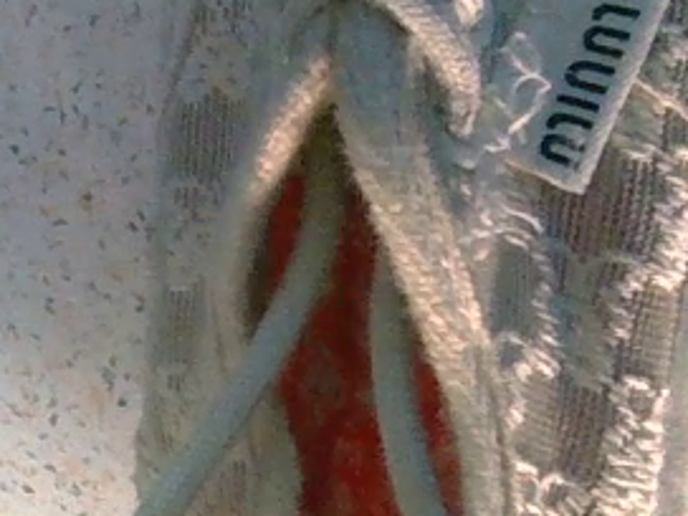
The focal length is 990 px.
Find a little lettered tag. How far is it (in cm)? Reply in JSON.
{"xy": [598, 77], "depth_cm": 10.8}
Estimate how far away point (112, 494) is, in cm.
21.1
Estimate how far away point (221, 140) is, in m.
0.131
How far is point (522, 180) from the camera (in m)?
0.111
